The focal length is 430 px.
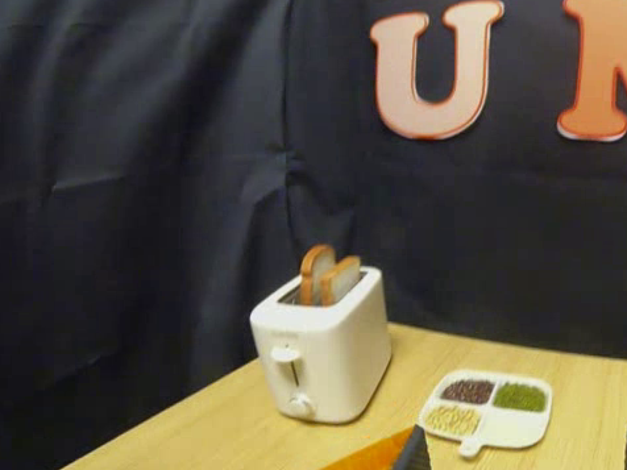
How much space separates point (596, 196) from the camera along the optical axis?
0.59 m

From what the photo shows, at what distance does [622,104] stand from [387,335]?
0.56 meters

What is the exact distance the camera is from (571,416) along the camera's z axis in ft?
1.42

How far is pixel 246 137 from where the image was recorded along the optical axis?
100.2 centimetres

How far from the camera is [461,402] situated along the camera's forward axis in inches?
19.86

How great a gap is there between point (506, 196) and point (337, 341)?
44.4 centimetres

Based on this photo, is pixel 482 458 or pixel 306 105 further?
pixel 306 105

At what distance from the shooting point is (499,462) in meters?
0.39

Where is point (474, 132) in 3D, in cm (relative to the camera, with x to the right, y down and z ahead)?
(28.1, -21.9, 73.1)

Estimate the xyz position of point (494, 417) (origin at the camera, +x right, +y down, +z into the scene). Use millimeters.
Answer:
(202, 262, 455)

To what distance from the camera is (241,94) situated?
971 millimetres

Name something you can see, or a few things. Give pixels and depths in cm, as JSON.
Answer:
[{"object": "wooden counter", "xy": [585, 424], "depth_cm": 40.8}]

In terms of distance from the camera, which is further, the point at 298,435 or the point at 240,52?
the point at 240,52

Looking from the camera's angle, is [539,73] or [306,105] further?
[306,105]

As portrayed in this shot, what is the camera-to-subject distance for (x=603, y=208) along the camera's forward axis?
0.58 m

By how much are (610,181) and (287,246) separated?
758mm

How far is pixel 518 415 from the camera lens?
17.60 inches

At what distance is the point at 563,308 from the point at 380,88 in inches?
25.03
